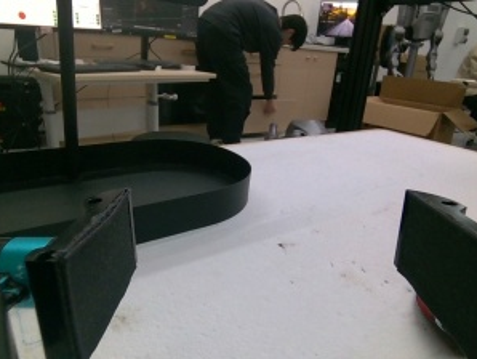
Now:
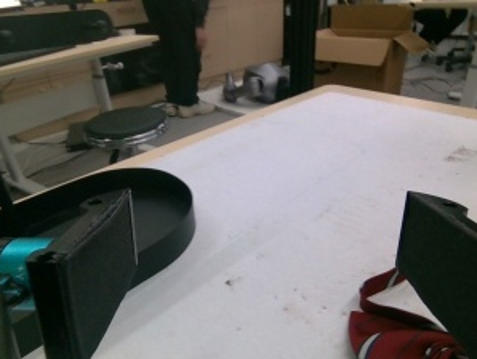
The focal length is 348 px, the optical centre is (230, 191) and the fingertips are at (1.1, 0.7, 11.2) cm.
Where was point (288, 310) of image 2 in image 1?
[347, 276]
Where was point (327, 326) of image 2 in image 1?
[390, 296]
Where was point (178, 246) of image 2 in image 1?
[229, 207]
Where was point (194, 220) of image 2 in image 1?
[246, 193]
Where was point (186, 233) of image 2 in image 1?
[238, 199]
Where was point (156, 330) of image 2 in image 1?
[202, 268]
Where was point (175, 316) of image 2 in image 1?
[223, 261]
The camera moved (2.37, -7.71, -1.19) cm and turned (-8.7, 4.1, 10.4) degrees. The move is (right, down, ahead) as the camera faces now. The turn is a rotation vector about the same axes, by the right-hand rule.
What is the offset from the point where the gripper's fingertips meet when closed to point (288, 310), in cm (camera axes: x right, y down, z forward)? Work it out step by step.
Same point in image 1: (347, 276)
Lens distortion: small
With the camera's turn undone = (347, 276) rotated by (8.7, -4.1, -10.4) degrees = (326, 201)
Parallax in y = 201 − 310 = -109 px
Pixels from centre = 201 − 191 = 10 px
Depth = (focal length × move down − pixels from centre × move ahead) / parallax = (348 × (-7.71) − 10 × (-1.19)) / (-109) = (-2683.08 − (-11.9)) / (-109) = -2671.18 / (-109) = 24.5 cm
Right of the camera = (x − centre x) × depth / focal length = (288 − 230) × 24.5 / 348 = 4.1 cm
Down from the camera = (y − centre y) × depth / focal length = (310 − 191) × 24.5 / 348 = 8.4 cm
From the fingertips = (right, down, depth) − fingertips = (4.1, 8.4, 24.5) − (1.1, 0.7, 11.2) = (3.0, 7.7, 13.3) cm
Between the fingers? no
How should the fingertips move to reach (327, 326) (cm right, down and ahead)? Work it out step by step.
Same point in image 1: (390, 296)
Lens distortion: small
With the camera's turn undone = (390, 296) rotated by (8.7, -4.1, -10.4) degrees = (368, 212)
Parallax in y = 212 − 326 = -114 px
Pixels from centre = 212 − 191 = 21 px
Depth = (focal length × move down − pixels from centre × move ahead) / parallax = (348 × (-7.71) − 21 × (-1.19)) / (-114) = (-2683.08 − (-24.99)) / (-114) = -2658.09 / (-114) = 23.3 cm
Right of the camera = (x − centre x) × depth / focal length = (327 − 230) × 23.3 / 348 = 6.5 cm
Down from the camera = (y − centre y) × depth / focal length = (326 − 191) × 23.3 / 348 = 9.0 cm
From the fingertips = (right, down, depth) − fingertips = (6.5, 9.0, 23.3) − (1.1, 0.7, 11.2) = (5.4, 8.3, 12.1) cm
Between the fingers? no
